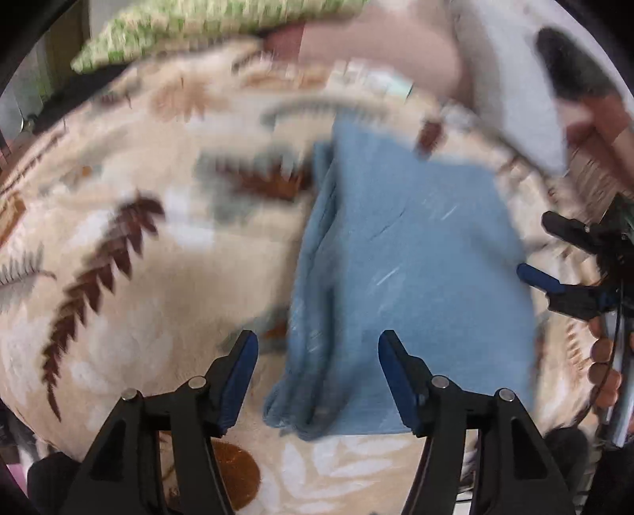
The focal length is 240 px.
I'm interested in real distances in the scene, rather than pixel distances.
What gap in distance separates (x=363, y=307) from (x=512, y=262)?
0.547 feet

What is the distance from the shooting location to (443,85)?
392 millimetres

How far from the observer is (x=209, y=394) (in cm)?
6.9

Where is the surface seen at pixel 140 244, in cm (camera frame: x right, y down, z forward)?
(-14.6, -2.4, 16.3)

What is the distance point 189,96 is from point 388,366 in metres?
0.416

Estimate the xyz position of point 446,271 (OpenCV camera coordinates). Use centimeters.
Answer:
(8.9, -0.1, 14.9)

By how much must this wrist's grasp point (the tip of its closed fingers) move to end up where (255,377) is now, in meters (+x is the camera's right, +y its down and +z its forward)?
(-0.040, 0.034, 0.017)

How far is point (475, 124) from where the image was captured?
1.243 ft

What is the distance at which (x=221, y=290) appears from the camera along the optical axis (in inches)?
6.53

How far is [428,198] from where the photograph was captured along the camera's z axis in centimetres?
17.5

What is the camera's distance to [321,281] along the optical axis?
137 mm

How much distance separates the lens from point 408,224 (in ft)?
0.508

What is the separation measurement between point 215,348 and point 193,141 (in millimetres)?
226

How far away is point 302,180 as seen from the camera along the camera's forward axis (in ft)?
0.745

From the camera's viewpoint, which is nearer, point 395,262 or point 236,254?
point 395,262

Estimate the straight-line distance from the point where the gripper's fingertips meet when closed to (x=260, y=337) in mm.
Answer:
48

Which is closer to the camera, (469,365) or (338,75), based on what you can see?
(469,365)

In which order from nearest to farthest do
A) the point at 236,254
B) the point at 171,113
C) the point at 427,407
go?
the point at 427,407, the point at 236,254, the point at 171,113

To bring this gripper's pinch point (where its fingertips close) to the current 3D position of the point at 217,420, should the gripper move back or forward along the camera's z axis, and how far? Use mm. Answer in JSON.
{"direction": "back", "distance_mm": 70}

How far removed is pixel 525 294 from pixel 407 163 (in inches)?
6.52

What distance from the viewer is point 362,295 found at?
0.129 metres

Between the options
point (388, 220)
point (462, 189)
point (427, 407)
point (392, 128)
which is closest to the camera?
point (427, 407)

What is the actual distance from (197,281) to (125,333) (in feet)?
0.236

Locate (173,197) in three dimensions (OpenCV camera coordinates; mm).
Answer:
(-130, -68, 187)

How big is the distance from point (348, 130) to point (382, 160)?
1.69 inches

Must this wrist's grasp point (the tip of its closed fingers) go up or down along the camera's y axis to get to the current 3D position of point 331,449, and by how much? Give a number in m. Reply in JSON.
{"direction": "down", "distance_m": 0.087}

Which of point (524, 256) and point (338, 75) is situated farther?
point (338, 75)
